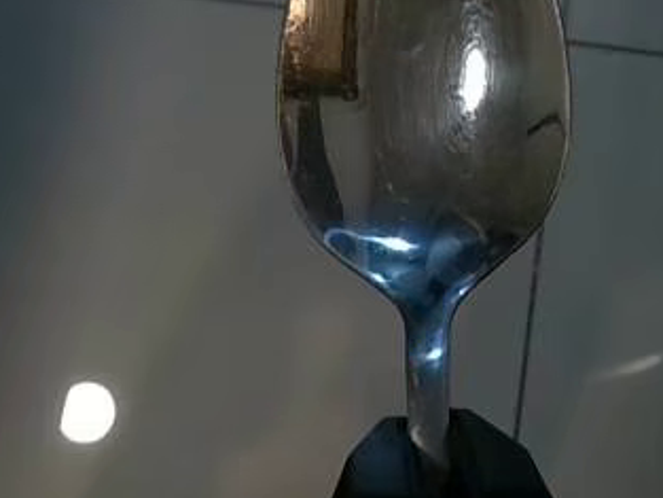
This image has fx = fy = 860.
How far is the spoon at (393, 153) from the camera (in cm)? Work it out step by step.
True span ≈ 3.8 cm
Endpoints: (282, 153), (566, 153)
Span in the image = 566 − 282 = 284 px
Distance = focal length × true span / span in the image = 860 × 3.8 / 284 = 11.5 cm
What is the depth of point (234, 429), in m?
0.642
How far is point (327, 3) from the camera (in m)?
0.115
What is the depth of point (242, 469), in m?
0.638
